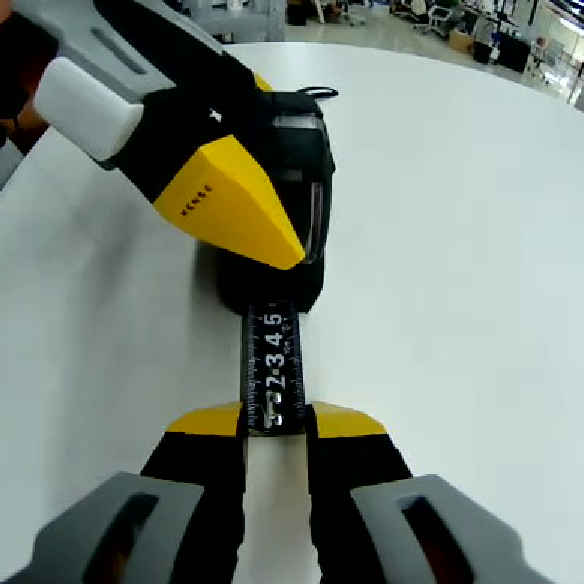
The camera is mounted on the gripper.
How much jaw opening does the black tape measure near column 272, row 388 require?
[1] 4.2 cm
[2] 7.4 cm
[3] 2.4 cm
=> 3
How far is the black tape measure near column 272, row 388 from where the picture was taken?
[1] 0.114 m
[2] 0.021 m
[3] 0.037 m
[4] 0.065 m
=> 1
